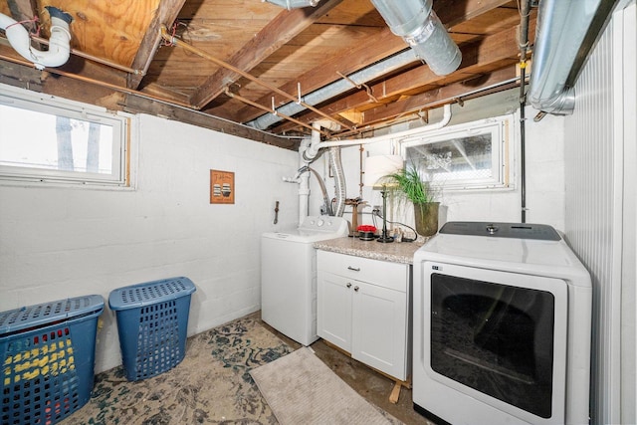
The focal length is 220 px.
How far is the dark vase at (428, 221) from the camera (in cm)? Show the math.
Endpoints: (426, 202), (426, 237)
Physical span ≈ 28.3 cm
Span in pixels = 237 - 202 = 35 px
Depth = focal length * physical span / span in pixels = 220 * 28.3 / 35 = 177.9 cm
